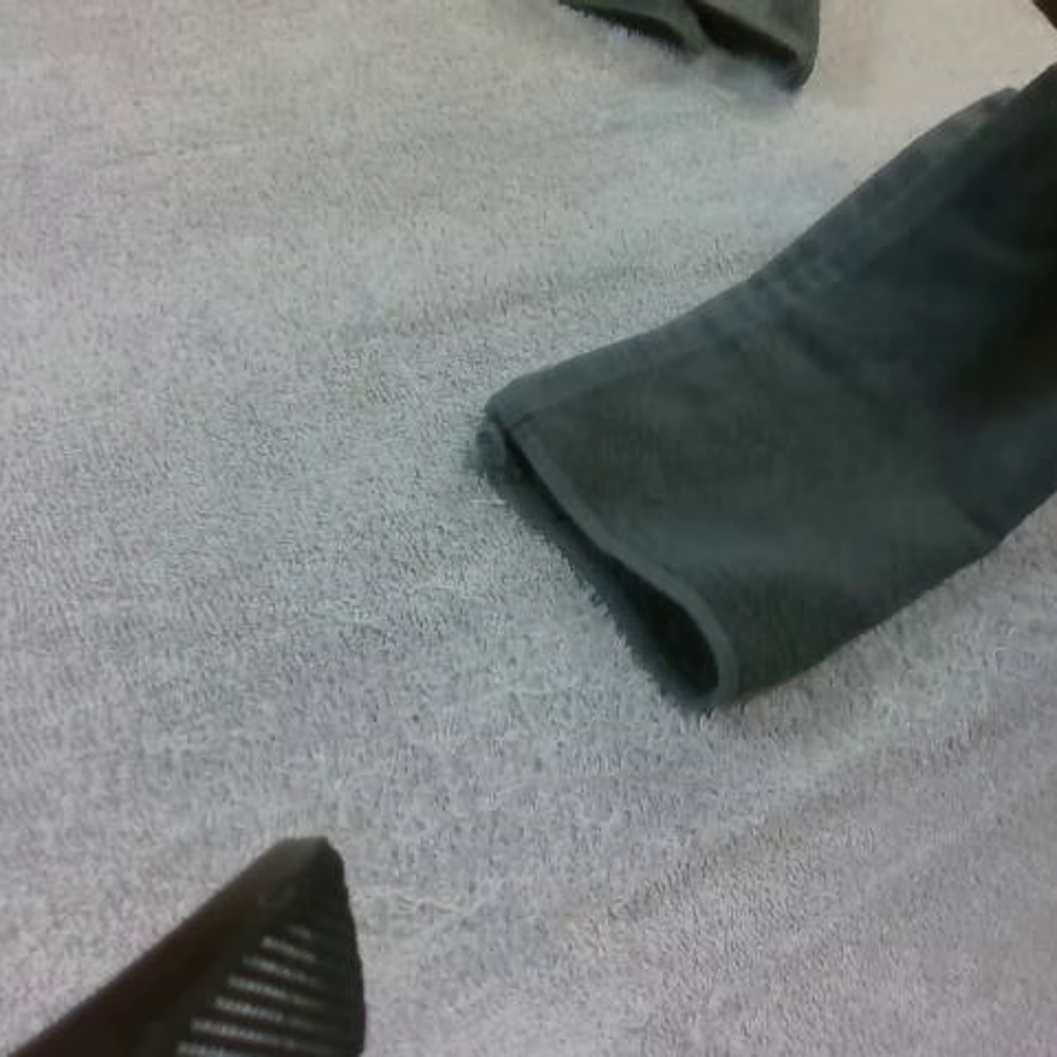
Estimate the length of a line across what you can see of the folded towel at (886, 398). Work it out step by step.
Actual size: about 12.4 cm
Edges: (791, 246), (984, 554)
Apparent size = sqrt((984 - 791)^2 + (554 - 246)^2) = 363 px
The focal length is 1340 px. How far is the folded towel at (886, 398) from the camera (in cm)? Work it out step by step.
Distance = focal length * actual size / apparent size = 1340 * 12.4 / 363 = 45.8 cm
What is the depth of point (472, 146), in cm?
46.0
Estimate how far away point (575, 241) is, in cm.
45.1
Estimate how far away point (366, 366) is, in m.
0.388
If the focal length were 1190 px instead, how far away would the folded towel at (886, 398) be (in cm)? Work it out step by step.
Distance = focal length * actual size / apparent size = 1190 * 12.4 / 363 = 40.7 cm
